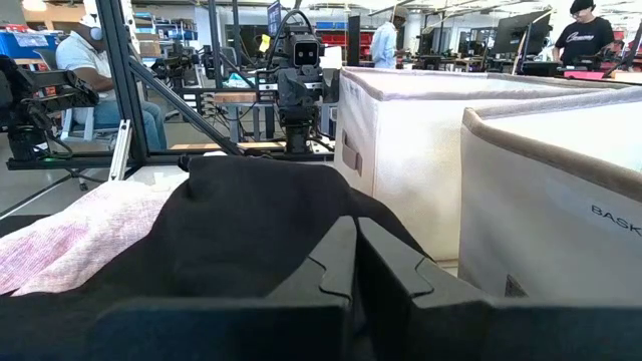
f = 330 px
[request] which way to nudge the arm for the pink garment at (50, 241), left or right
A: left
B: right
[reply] A
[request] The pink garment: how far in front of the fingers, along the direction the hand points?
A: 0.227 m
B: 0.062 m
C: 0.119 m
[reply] A
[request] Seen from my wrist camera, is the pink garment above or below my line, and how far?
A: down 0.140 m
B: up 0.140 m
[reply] A
